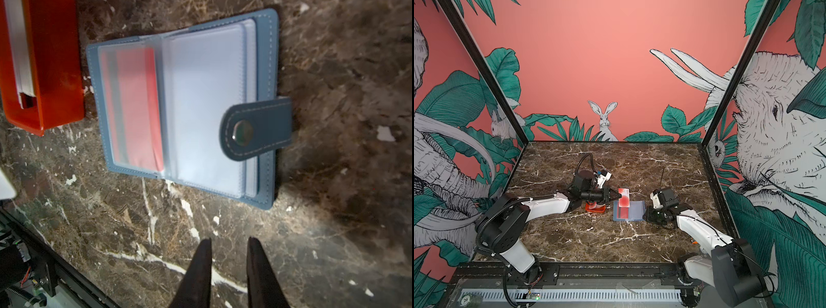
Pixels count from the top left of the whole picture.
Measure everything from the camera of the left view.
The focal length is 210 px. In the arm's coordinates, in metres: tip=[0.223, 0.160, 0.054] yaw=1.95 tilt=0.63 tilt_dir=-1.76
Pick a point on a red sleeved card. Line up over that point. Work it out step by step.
Red sleeved card: pixel (133, 105)
Spot straight below the gripper: (261, 207)
Offset right in the image: about -0.099 m
Offset up in the image: about 0.061 m
Image right, in the arm's axes = (cos(yaw), sin(yaw)) = (cos(1.95), sin(1.95)) = (-0.370, 0.929)
Image up, in the arm's axes = (-sin(yaw), cos(yaw)) = (-0.929, -0.370)
Move = offset right * image right + offset up * image up = -0.099 * (-0.370, 0.929) + 0.061 * (-0.929, -0.370) = (-0.020, -0.115) m
Goal = tip + move = (0.223, 0.160) + (-0.020, -0.115) = (0.203, 0.045) m
Length of the move = sqrt((-0.020)^2 + (-0.115)^2) = 0.117 m
Lined up before moving (within 0.02 m)? 0.117 >= 0.02, so no
